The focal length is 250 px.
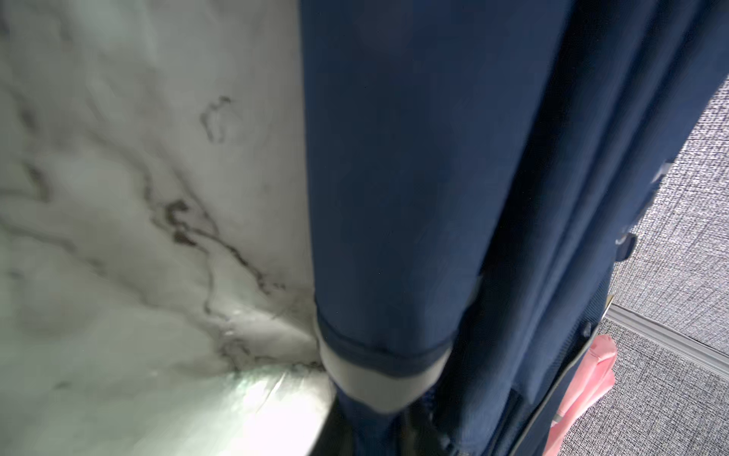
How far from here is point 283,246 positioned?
6.5 cm

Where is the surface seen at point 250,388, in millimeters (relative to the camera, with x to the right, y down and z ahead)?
(-35, 44, 74)

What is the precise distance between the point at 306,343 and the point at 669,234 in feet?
2.284

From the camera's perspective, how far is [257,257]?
0.061m

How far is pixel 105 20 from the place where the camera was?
0.036 m

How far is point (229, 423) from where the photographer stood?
0.074 metres

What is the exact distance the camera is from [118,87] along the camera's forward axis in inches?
1.54

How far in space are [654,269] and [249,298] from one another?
826mm

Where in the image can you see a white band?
[374,379]

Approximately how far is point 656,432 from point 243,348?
104.0cm

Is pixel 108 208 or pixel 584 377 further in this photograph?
pixel 584 377

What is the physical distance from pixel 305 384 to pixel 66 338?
2.48 inches

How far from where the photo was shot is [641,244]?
0.523 metres

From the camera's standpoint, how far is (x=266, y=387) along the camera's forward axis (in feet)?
0.257

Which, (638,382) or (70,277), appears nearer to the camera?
(70,277)

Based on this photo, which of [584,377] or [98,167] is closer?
[98,167]

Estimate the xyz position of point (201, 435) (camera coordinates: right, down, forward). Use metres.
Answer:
(-0.046, 0.053, 0.070)

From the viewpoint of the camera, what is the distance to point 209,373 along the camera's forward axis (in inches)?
2.53
